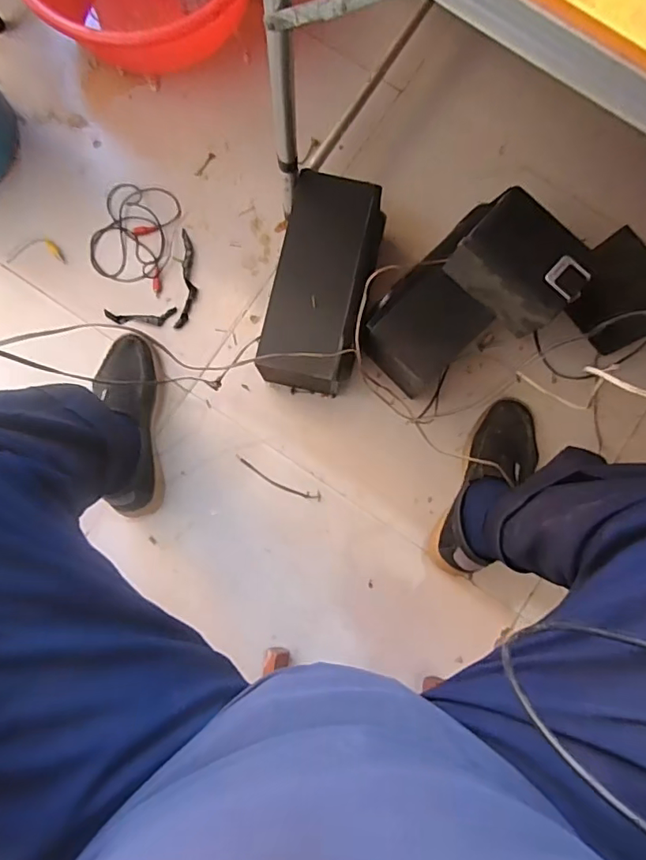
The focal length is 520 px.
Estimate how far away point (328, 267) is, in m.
0.673
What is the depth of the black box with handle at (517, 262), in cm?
62.5
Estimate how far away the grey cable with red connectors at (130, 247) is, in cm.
81.6
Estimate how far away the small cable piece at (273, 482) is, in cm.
78.5
